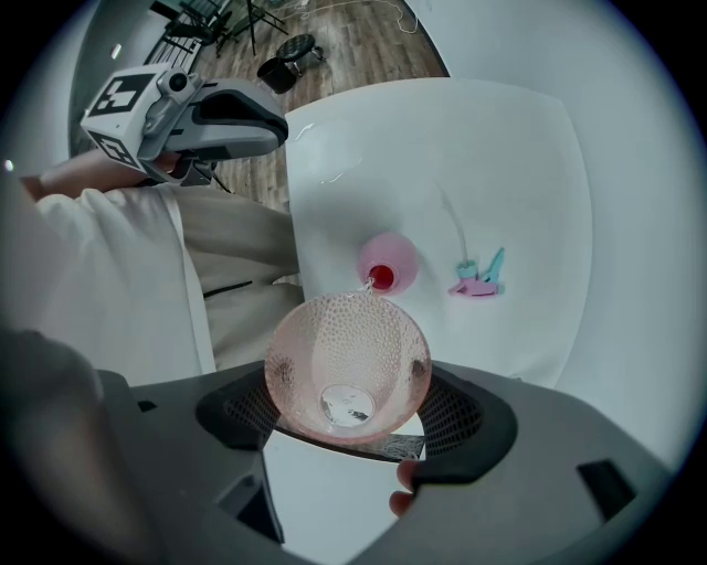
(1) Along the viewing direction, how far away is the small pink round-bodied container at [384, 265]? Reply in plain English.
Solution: The camera is 13.1 cm from the small pink round-bodied container at [384, 265].
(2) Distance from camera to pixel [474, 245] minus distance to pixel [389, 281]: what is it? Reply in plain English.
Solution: Pixel [474, 245] is 9.0 cm farther back.
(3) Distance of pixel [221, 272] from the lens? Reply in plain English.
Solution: It's 18.6 cm away.
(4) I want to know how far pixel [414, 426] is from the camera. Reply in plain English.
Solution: Close to 33.7 cm.
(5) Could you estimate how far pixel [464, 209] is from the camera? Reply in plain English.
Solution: About 21.7 cm from the camera.
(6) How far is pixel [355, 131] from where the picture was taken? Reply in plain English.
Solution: 22.9 cm or so.
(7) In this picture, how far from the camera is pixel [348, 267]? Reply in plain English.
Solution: 29.0 cm from the camera.
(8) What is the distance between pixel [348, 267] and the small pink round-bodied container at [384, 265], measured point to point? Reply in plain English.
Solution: Around 16.3 cm, point to point.
